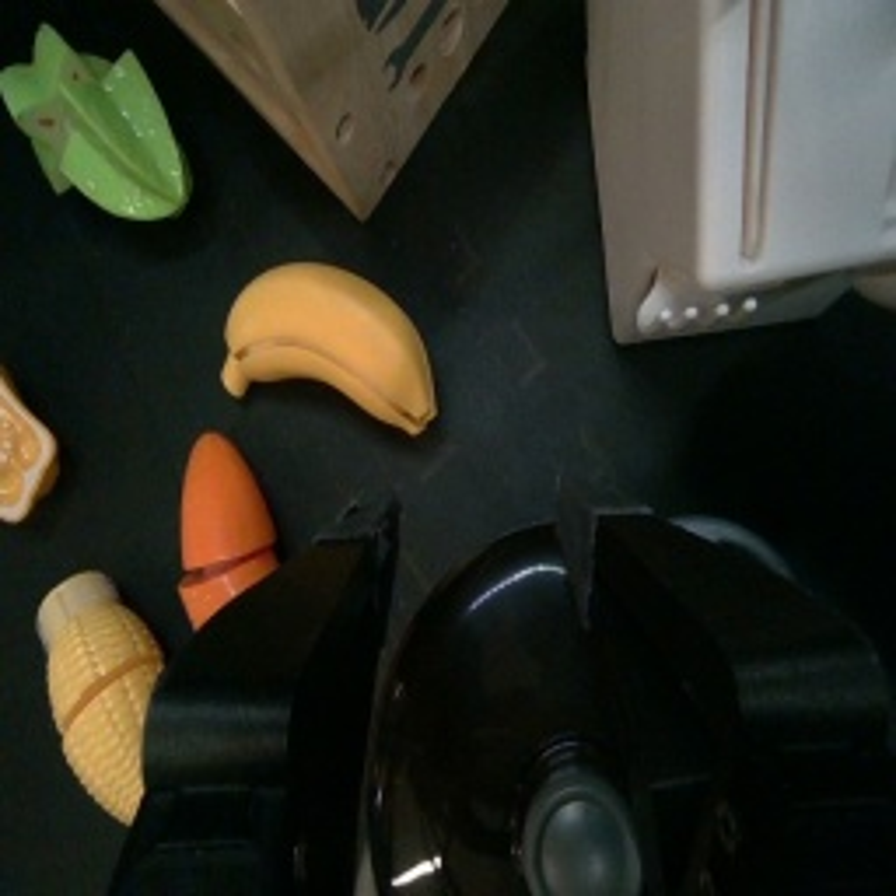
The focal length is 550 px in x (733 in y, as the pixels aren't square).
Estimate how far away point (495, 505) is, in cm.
20.6
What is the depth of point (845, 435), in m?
0.186
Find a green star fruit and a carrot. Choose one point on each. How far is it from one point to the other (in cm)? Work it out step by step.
Green star fruit: at (92, 127), depth ≈ 21.9 cm
Carrot: at (218, 512), depth ≈ 19.8 cm
Offset in the image plane ≈ 12.9 cm
Depth offset = 21.9 - 19.8 = 2.1 cm
Total distance = sqrt(offset in the image plane^2 + depth offset^2) = sqrt(12.9^2 + 2.1^2) = 13.1 cm
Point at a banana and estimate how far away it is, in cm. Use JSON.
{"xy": [334, 344], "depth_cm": 19.6}
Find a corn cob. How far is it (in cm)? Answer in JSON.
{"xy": [99, 687], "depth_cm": 19.2}
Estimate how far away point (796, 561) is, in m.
0.184
